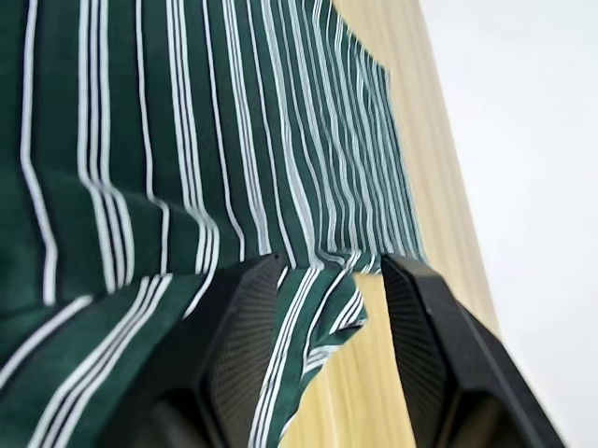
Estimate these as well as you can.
[request] Between point (372, 246) and point (257, 62), which is further from where the shot was taken? Format: JSON
[reply] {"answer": "point (372, 246)"}
[request] Please determine how far apart point (70, 362) and point (10, 264) are. Measure in centimeters. Format: JSON
[reply] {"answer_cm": 4.0}
[request] Judging by depth only, is point (10, 264) nearer to the viewer than point (286, 136)? Format: JSON
[reply] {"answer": true}
[request] Nearer to camera: point (560, 230), or point (70, 362)? Format: JSON
[reply] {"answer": "point (70, 362)"}
[request] Point (493, 323) closer than 40 cm to the lens? Format: JSON
[reply] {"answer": false}
[request] Let me check the distance from point (286, 136) to point (257, 62). Measure in centimeters. Format: JSON
[reply] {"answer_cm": 5.7}
[request] what is distance between point (493, 323) and point (560, 230)
Measure in centimeters. Format: JSON
[reply] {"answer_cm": 23.0}
